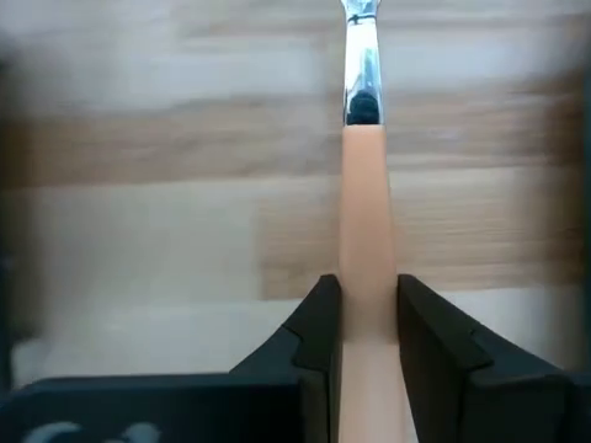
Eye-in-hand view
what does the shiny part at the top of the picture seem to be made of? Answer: metal
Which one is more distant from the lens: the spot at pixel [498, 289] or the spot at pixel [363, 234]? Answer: The spot at pixel [498, 289].
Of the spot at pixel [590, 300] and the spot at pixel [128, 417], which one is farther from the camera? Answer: The spot at pixel [590, 300].
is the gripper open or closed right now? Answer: closed on something
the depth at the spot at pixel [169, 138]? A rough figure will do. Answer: 148 millimeters.
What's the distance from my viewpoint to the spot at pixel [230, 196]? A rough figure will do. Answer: 147 millimeters.
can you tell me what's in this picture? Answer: a black gripper is holding a utensil by its peach-coloured handle, with its shiny metal end pointing away over a blurry wood-look surface.
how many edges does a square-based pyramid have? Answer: eight edges
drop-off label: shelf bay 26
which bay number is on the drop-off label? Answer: bay 26
